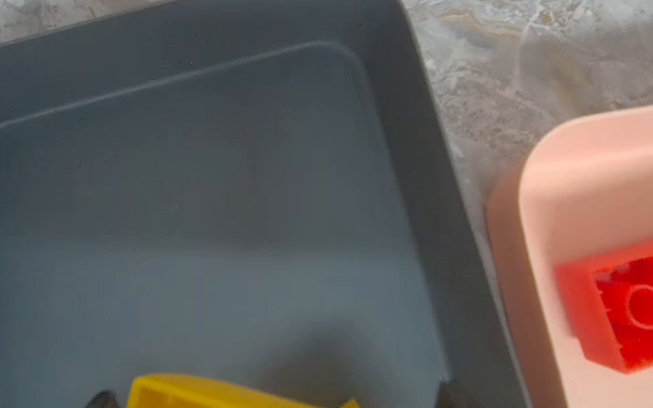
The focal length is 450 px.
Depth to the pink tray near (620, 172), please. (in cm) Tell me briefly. Seen from the camera, the pink tray near (620, 172) lies at a depth of 18.8 centimeters.
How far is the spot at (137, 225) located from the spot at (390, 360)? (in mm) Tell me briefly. The distance separating the spot at (137, 225) and the spot at (390, 360) is roughly 108 millimeters.
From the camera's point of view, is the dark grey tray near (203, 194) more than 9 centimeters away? Yes.
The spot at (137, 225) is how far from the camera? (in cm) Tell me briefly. From the viewpoint of this photo, the spot at (137, 225) is 17.2 centimeters away.
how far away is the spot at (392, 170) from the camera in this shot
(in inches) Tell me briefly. In this image, the depth of the spot at (392, 170) is roughly 7.1 inches.
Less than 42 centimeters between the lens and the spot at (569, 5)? Yes.
